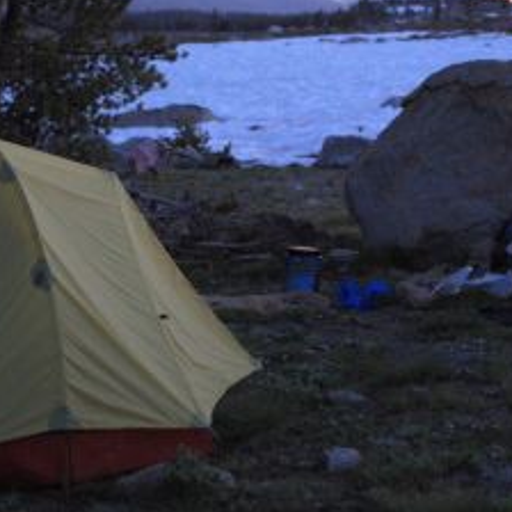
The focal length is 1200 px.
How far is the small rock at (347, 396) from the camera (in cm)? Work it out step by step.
Edges: (327, 396), (366, 397)
Physical span ~ 23.4 cm
Span in the image = sqrt((366 - 327)**2 + (397 - 396)**2) = 39 px
Distance from the camera = focal length * physical span / span in the image = 1200 * 23.4 / 39 = 720.0 cm
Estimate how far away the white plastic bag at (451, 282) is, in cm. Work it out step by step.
Edges: (433, 290), (473, 272)
Physical span ~ 37.2 cm
Span in the image = sqrt((473 - 433)**2 + (290 - 272)**2) = 44 px
Distance from the camera = focal length * physical span / span in the image = 1200 * 37.2 / 44 = 1014.5 cm
